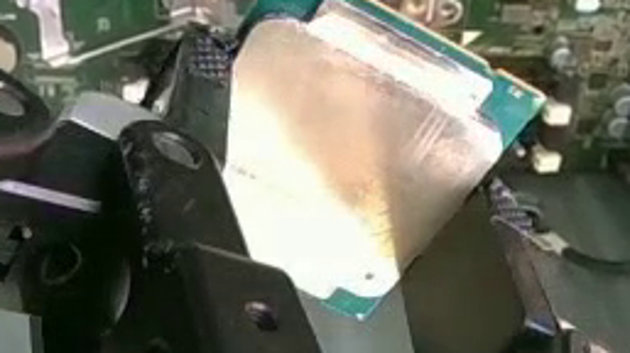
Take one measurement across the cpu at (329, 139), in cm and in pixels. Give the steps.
Physical size: about 4.0 cm
Opposite edges: (229, 82), (455, 210)
Apparent size = sqrt((455 - 229)^2 + (210 - 82)^2) = 260 px
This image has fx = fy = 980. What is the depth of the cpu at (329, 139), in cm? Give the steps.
Depth = focal length * physical size / apparent size = 980 * 4.0 / 260 = 15.1 cm
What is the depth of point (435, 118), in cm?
14.0
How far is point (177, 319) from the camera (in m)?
0.09
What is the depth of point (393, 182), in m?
0.15
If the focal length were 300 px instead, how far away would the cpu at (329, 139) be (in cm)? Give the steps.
Depth = focal length * physical size / apparent size = 300 * 4.0 / 260 = 4.6 cm
